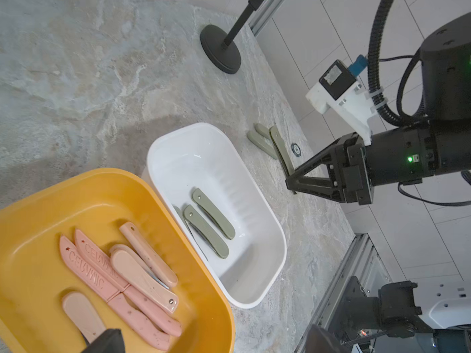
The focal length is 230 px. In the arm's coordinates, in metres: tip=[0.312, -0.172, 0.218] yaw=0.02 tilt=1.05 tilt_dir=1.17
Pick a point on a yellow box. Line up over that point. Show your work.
Yellow box: pixel (18, 278)
Where the gripper would land: (110, 325)
Gap right in the image ≈ -0.089 m
Gap up in the image ≈ 0.039 m
Image right, in the arm's axes = (cos(yaw), sin(yaw)) = (cos(0.02), sin(0.02)) = (1.000, 0.020)
Image up, in the arm's axes = (-sin(yaw), cos(yaw)) = (-0.020, 1.000)
Move = gap right × image right + gap up × image up = -0.089 × (1.000, 0.020) + 0.039 × (-0.020, 1.000) = (-0.090, 0.037) m
Goal = tip + move = (0.312, -0.172) + (-0.090, 0.037) = (0.222, -0.135) m
Length of the move = √((-0.090)² + 0.037²) = 0.097 m
Lined up before moving (within 0.02 m)? 0.097 ≥ 0.02, so no
